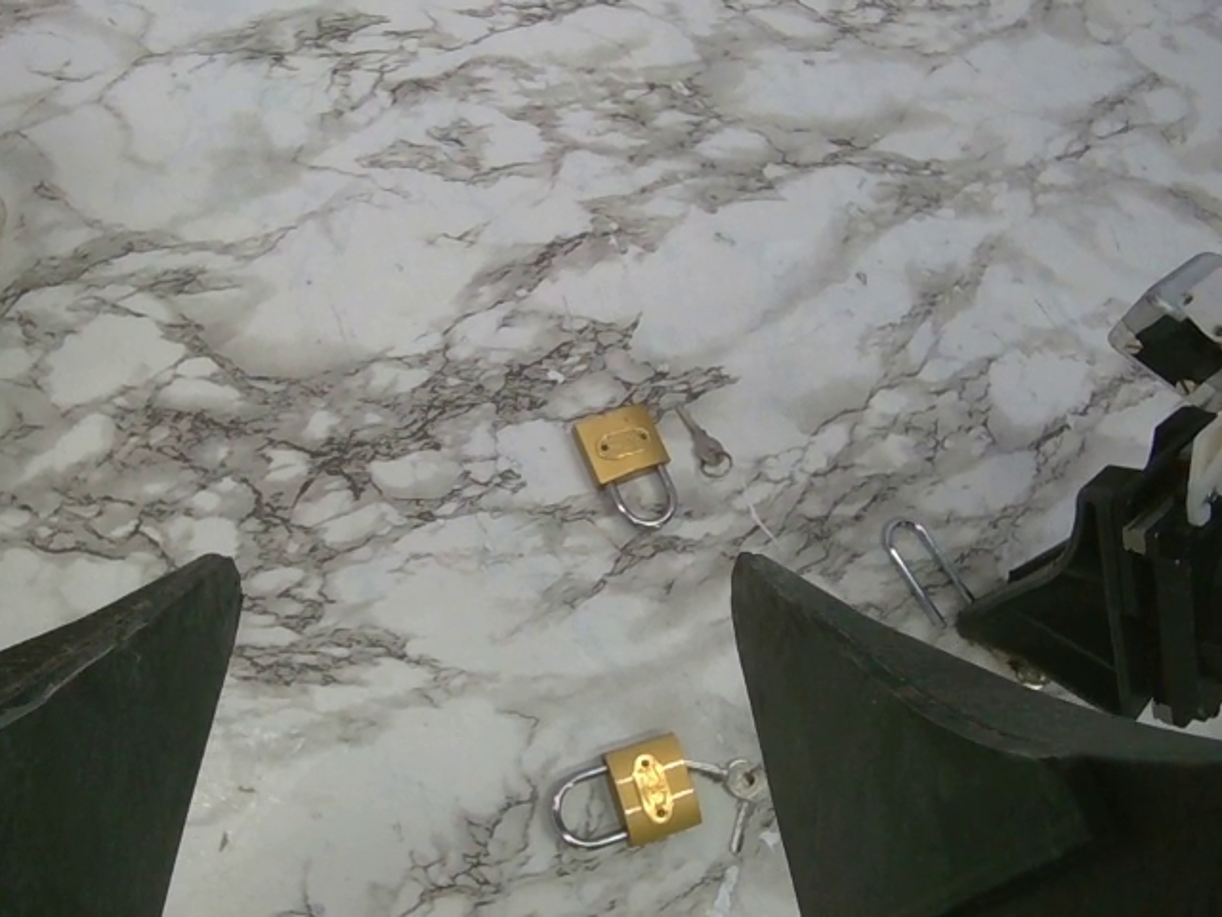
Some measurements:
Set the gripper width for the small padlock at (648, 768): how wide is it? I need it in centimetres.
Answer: I'd put it at 3.6 centimetres.
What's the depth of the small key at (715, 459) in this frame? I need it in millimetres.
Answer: It's 394 millimetres away.
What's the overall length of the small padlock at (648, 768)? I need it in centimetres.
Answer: It comes to about 5.7 centimetres.
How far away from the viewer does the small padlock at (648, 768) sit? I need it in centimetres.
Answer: Maybe 33.0 centimetres.
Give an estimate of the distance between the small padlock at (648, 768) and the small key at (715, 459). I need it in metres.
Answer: Best guess: 0.146 metres.
